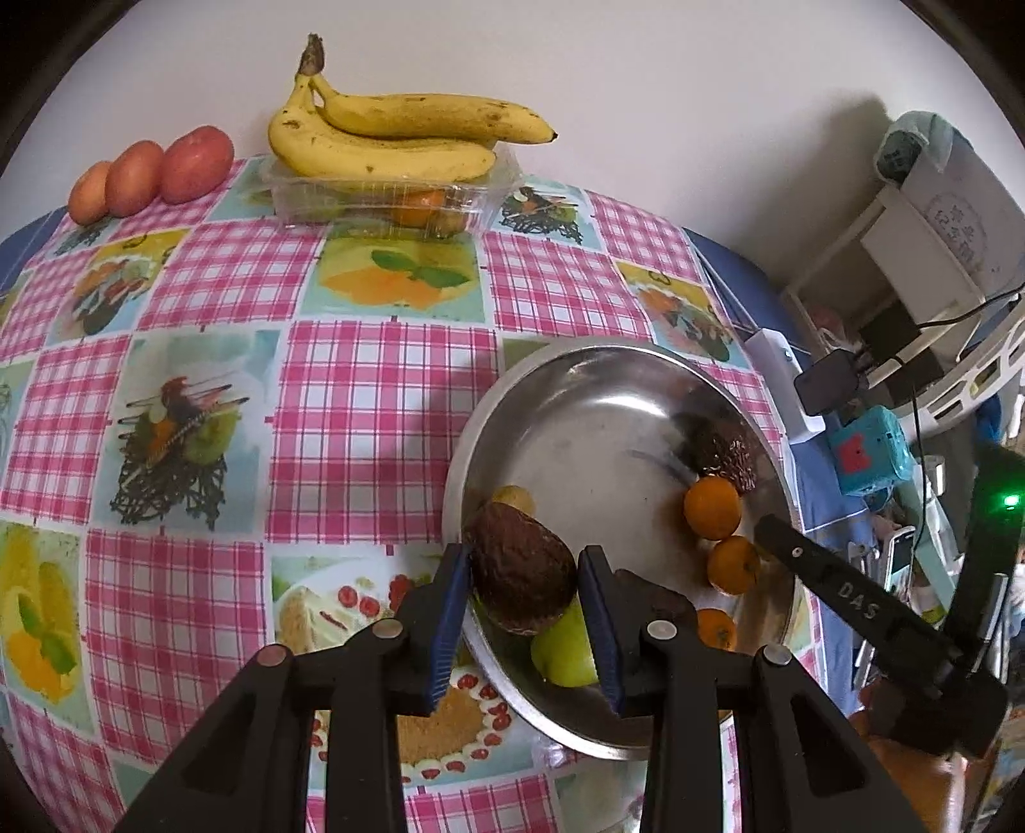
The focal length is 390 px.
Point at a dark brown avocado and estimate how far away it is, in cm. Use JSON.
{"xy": [519, 568], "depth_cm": 10.9}
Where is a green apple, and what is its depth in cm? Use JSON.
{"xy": [567, 648], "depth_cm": 14.8}
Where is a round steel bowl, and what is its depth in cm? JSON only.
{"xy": [577, 385], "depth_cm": 22.4}
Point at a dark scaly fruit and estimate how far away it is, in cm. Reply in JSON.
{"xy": [721, 446], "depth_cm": 22.6}
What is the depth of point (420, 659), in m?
0.066
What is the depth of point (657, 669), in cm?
6.3
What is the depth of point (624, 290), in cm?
30.4
